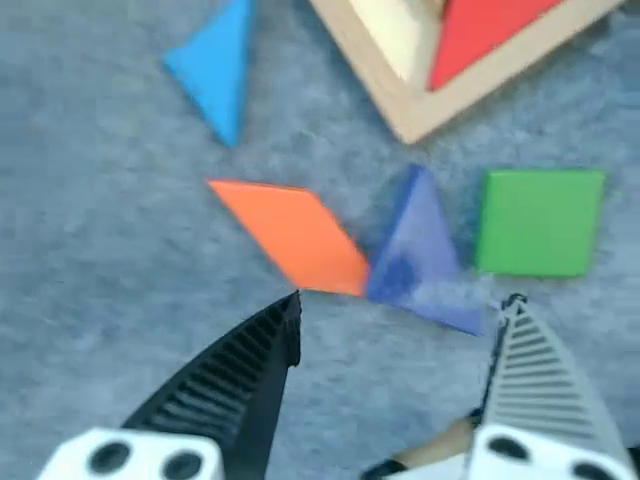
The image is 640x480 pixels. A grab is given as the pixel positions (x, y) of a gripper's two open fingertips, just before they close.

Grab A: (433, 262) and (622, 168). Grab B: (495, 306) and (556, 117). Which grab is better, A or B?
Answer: B

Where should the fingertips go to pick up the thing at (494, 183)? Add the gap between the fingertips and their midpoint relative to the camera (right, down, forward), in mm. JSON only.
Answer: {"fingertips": [[524, 134], [538, 294]], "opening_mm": 55, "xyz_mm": [71, -7, 151]}

